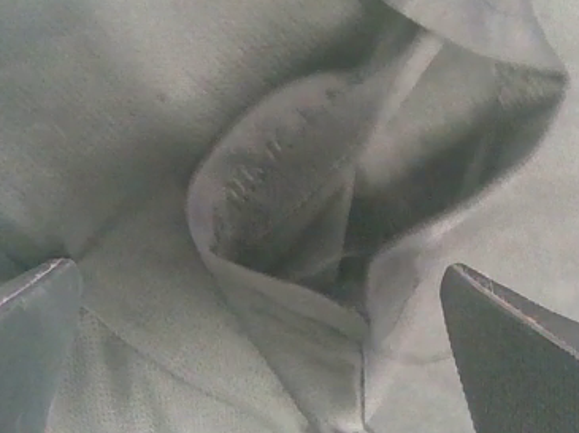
(1) State whether the black t-shirt at (x=51, y=22) appears left or right of the gripper.
Solution: left
(2) What is the forward (approach-axis) distance from the jaw tips to the black t-shirt at (x=51, y=22)?
Solution: 3.1 cm
